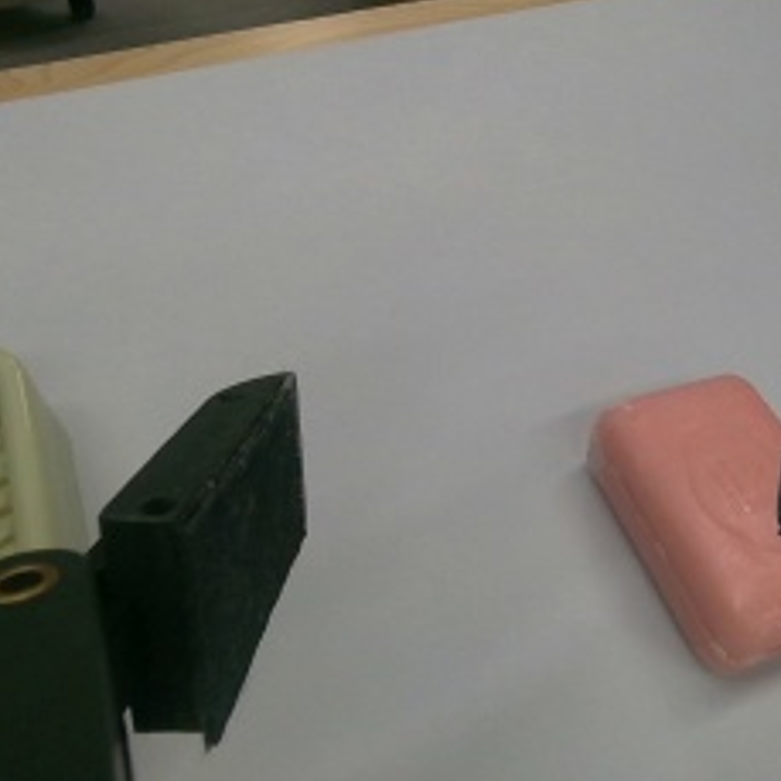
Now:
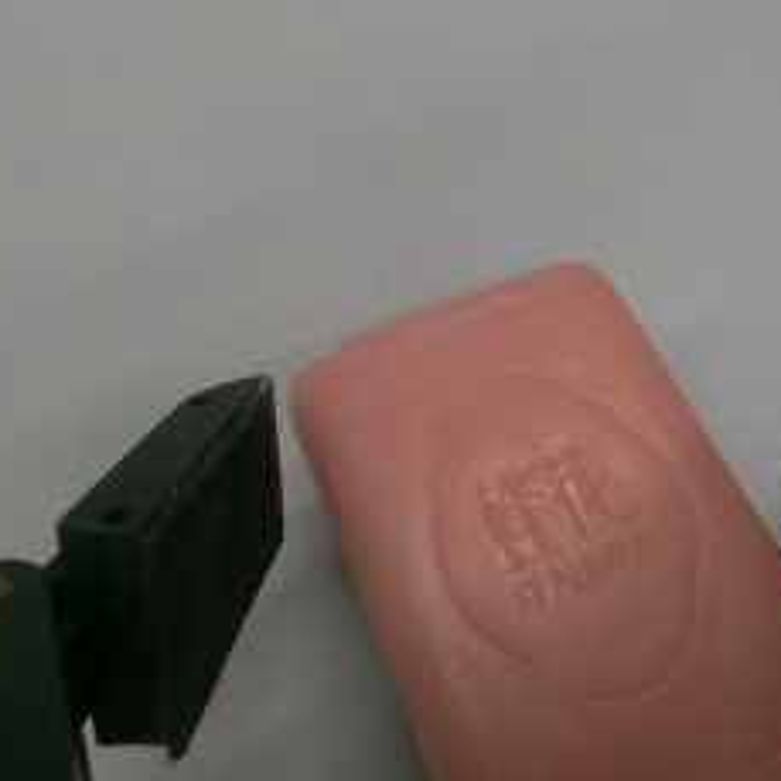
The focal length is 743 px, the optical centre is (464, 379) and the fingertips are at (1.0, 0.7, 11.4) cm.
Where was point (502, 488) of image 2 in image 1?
[717, 465]
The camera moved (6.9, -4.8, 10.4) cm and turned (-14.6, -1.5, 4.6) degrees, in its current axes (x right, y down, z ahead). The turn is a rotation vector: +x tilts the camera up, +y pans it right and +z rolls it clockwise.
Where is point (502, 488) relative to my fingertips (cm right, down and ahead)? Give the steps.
In image 1: (717, 465)
Lens distortion: small
Without the rotation = (717, 465) rotated by (14.6, 1.5, -4.6) degrees = (739, 253)
Disparity in x = 739 - 502 = 237 px
Pixels from centre = 739 - 464 = 275 px
Depth = (focal length * move right - pixels from centre * move ahead) / disparity = (743 * 6.9 - 275 * 10.4) / 237 = (5126.7 - 2860) / 237 = 2266.7 / 237 = 9.6 cm
Right of the camera = (x - centre x) * depth / focal length = (502 - 464) * 9.6 / 743 = 0.5 cm
Down from the camera = (y - centre y) * depth / focal length = (488 - 379) * 9.6 / 743 = 1.4 cm
Offset = (right, down, depth) - fingertips = (0.5, 1.4, 9.6) - (1.0, 0.7, 11.4) = (-0.5, 0.7, -1.8) cm
Between the fingers? yes
